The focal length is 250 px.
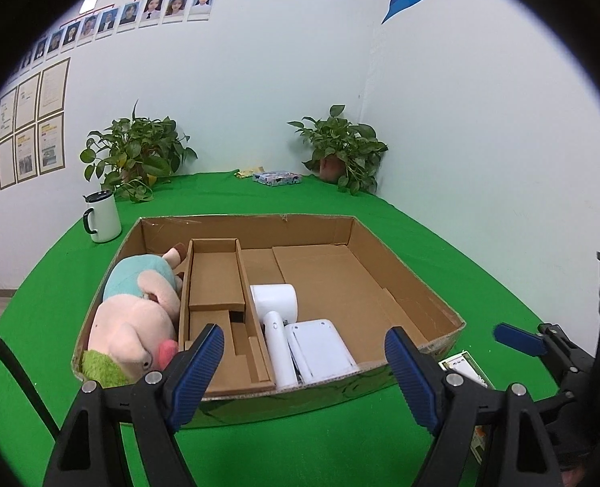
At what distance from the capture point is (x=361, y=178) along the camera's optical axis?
3.474 ft

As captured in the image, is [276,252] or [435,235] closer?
[276,252]

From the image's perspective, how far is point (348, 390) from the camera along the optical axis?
0.212 m

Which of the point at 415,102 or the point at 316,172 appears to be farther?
the point at 316,172

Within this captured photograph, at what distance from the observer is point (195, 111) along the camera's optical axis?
0.999 meters

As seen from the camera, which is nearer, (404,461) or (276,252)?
(404,461)

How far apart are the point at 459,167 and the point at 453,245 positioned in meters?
0.264

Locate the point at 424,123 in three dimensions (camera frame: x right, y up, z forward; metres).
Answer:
(0.471, 0.470, 0.782)

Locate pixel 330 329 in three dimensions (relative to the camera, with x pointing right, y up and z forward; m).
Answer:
(0.038, -0.107, 0.294)

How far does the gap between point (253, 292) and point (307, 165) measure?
3.658 feet

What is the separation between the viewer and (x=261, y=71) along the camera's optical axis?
0.995 m

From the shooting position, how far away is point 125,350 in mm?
151

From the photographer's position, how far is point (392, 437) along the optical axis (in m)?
0.191

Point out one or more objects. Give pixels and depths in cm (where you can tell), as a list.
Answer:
- small white medicine box (466, 367)
- shallow cardboard box (422, 299): 33.7 cm
- white mug (103, 216): 44.4 cm
- pink plush pig (137, 323): 17.6 cm
- white hair dryer (276, 307): 28.8 cm
- tissue pack (278, 177): 101.7 cm

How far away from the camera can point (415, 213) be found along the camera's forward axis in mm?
892

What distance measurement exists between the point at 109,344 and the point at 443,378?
0.233 metres

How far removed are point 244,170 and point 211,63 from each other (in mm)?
597

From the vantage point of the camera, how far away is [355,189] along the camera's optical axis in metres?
1.026
